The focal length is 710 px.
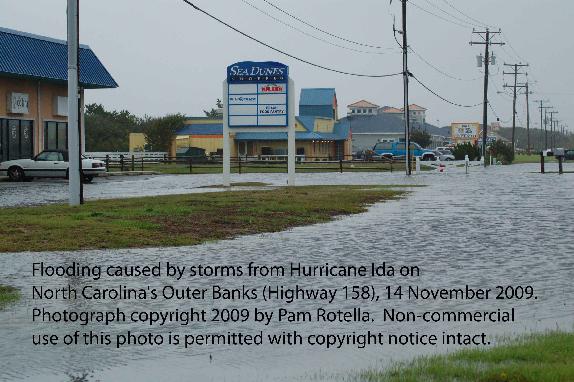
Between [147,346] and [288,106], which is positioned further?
[288,106]

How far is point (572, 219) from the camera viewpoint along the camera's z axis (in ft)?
53.6

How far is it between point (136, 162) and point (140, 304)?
190 feet

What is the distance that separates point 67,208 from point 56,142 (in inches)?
1009

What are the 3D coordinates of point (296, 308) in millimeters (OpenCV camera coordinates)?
(97, 1226, 7457)

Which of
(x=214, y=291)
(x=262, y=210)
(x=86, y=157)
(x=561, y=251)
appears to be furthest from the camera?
(x=86, y=157)

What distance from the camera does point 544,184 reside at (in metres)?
32.4

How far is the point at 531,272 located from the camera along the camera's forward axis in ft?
31.1

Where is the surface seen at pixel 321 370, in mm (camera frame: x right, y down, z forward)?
(257, 1340, 5324)

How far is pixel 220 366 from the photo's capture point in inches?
215

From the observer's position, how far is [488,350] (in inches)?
225

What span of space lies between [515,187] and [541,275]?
70.6 feet

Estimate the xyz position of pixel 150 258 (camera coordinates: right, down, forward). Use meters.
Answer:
(-2.07, 1.02, 10.80)

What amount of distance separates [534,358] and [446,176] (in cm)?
3947

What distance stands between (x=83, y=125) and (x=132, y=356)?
125 feet

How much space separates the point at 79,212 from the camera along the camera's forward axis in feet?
53.8

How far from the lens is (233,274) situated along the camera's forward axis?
369 inches

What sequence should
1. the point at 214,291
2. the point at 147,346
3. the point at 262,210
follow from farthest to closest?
1. the point at 262,210
2. the point at 214,291
3. the point at 147,346

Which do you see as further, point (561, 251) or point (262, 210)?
point (262, 210)

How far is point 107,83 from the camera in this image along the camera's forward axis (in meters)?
42.4

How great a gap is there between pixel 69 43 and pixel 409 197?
12.3 m

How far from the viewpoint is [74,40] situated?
1819cm

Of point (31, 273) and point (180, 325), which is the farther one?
point (31, 273)
